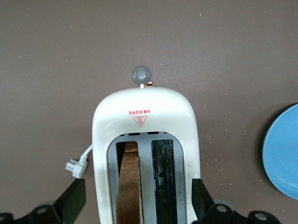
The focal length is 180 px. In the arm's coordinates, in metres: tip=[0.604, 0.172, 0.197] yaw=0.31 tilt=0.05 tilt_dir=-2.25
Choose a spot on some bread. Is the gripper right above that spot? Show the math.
Bread: pixel (129, 182)
Going straight down, the gripper lands at: (141, 173)
Offset right in the image: about -0.010 m
Offset up in the image: about -0.003 m
Image right, in the arm's axes = (cos(yaw), sin(yaw)) = (cos(0.31), sin(0.31)) = (0.952, 0.305)
Image up, in the arm's axes = (-sin(yaw), cos(yaw)) = (-0.305, 0.952)
Move = offset right * image right + offset up * image up = -0.010 * (0.952, 0.305) + (-0.003) * (-0.305, 0.952) = (-0.009, -0.006) m
Target = tip + move = (0.604, 0.172) + (-0.009, -0.006) = (0.595, 0.166) m
Length of the move = sqrt((-0.009)^2 + (-0.006)^2) = 0.011 m
Lined up (within 0.02 m)? 0.011 < 0.02, so yes
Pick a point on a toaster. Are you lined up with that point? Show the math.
Toaster: pixel (145, 154)
Going straight down, the gripper lands at: (141, 173)
Offset right in the image: about 0.003 m
Offset up in the image: about 0.009 m
Image right, in the arm's axes = (cos(yaw), sin(yaw)) = (cos(0.31), sin(0.31)) = (0.952, 0.305)
Image up, in the arm's axes = (-sin(yaw), cos(yaw)) = (-0.305, 0.952)
Move = offset right * image right + offset up * image up = 0.003 * (0.952, 0.305) + 0.009 * (-0.305, 0.952) = (0.000, 0.009) m
Target = tip + move = (0.604, 0.172) + (0.000, 0.009) = (0.604, 0.181) m
Length of the move = sqrt(0.000^2 + 0.009^2) = 0.009 m
Lined up (within 0.02 m)? 0.009 < 0.02, so yes
